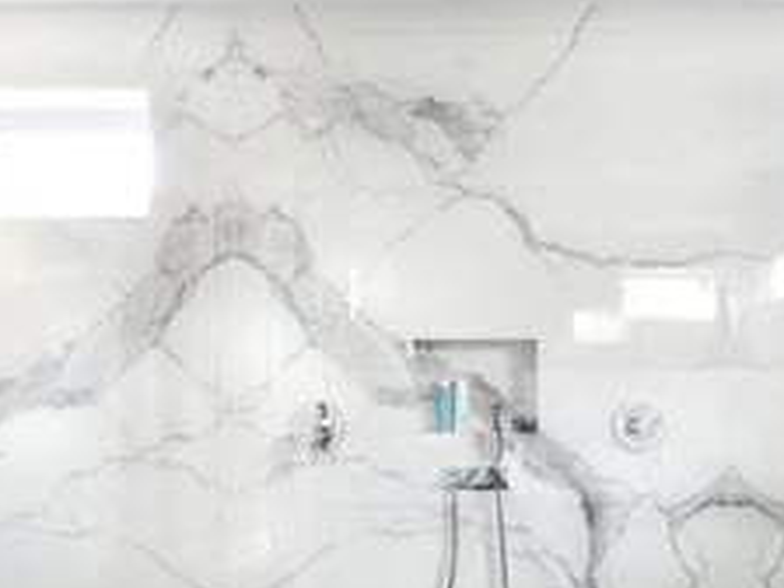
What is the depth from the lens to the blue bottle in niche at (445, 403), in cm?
204.5
